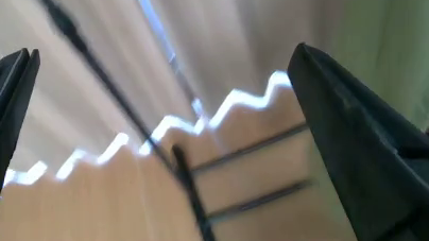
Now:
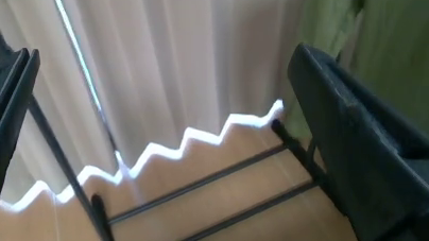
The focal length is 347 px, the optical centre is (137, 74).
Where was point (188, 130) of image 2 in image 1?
[274, 75]
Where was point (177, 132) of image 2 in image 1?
[261, 79]
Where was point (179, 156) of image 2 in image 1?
[265, 104]
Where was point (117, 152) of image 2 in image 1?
[196, 101]
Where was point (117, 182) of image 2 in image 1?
[198, 132]
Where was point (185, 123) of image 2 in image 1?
[270, 68]
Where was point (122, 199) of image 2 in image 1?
[204, 149]
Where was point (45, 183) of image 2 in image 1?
[126, 135]
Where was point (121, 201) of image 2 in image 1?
[203, 151]
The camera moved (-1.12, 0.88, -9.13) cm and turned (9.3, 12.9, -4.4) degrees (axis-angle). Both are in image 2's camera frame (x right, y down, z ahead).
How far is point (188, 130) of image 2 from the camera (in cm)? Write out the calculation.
Match in image 1: (274, 75)
Lens distortion: small
With the camera's turn undone = (274, 75) rotated by (-9.3, -12.9, 4.4) degrees = (189, 137)
Shift in y = 137 - 130 = 7 px, too small to triangulate
Depth ≈ 122.9 cm
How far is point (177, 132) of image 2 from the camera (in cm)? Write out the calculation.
Match in image 1: (261, 79)
Lens distortion: small
With the camera's turn undone = (261, 79) rotated by (-9.3, -12.9, 4.4) degrees = (177, 141)
Shift in y = 141 - 132 = 9 px, too small to triangulate
Depth ≈ 121.9 cm
